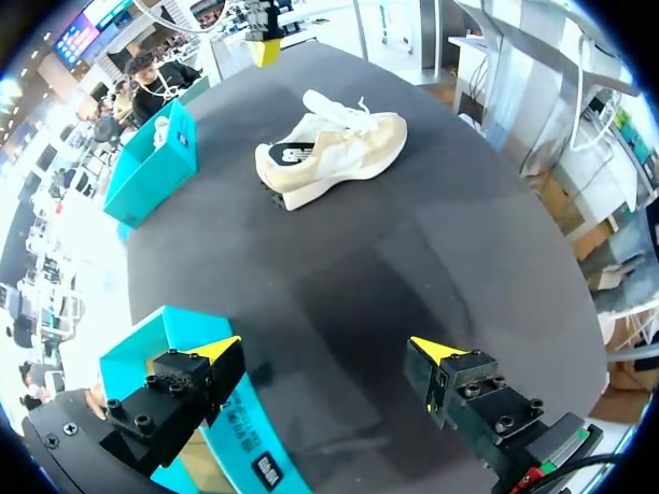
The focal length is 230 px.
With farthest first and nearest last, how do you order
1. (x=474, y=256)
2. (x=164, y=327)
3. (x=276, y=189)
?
(x=276, y=189)
(x=474, y=256)
(x=164, y=327)

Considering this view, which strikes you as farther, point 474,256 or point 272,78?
point 272,78

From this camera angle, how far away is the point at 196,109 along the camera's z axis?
0.718 m

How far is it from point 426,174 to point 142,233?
740mm

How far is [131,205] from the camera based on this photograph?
0.458 metres

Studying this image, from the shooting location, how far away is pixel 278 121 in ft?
1.716

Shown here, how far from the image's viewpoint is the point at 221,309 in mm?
363

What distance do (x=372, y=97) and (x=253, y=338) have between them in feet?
1.987

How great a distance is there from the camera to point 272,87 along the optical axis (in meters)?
0.617

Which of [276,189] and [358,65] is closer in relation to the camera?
[276,189]

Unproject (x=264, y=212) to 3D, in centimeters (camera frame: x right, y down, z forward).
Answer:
(-12.3, -6.6, 41.8)

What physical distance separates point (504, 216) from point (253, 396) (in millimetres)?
523

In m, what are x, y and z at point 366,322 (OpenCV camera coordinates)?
(0.053, 0.108, 0.311)

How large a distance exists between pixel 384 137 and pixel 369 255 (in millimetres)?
207

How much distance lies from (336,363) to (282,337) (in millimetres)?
92

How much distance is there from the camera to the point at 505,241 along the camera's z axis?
304 millimetres

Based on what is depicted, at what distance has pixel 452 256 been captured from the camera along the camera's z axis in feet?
1.043

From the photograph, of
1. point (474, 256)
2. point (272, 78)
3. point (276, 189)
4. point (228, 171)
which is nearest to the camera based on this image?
point (474, 256)

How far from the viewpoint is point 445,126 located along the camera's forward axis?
41.4 cm

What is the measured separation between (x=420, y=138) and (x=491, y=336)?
395mm

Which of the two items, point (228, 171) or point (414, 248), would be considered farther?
point (228, 171)

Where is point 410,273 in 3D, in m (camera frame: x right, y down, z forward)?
(0.121, 0.039, 0.323)

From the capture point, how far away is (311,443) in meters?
0.253
